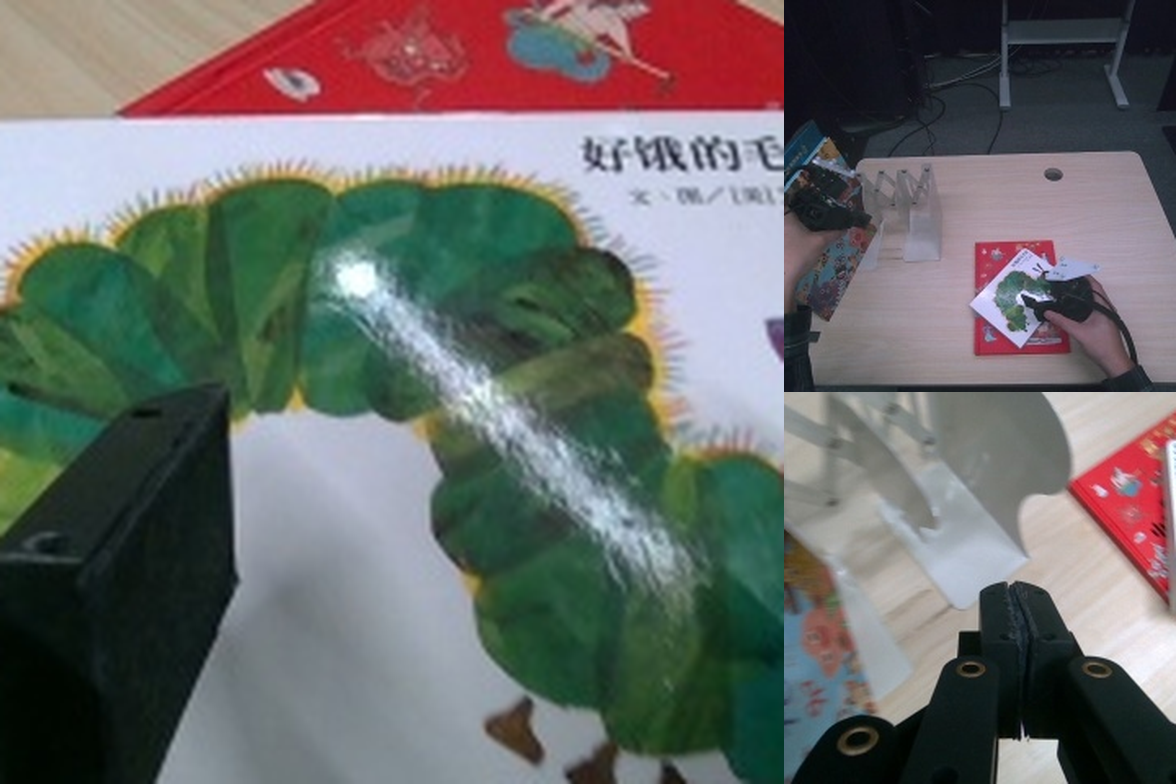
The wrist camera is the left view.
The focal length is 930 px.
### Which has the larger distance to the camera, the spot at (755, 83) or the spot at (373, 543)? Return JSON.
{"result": "spot at (755, 83)"}

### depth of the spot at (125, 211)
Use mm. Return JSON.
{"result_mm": 145}

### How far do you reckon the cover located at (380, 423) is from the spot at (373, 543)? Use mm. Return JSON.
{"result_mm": 17}

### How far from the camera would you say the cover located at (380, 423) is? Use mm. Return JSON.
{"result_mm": 123}

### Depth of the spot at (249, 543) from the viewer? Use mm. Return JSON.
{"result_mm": 115}

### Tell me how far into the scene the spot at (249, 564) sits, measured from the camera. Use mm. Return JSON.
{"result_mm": 113}

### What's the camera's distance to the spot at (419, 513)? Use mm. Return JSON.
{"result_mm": 116}

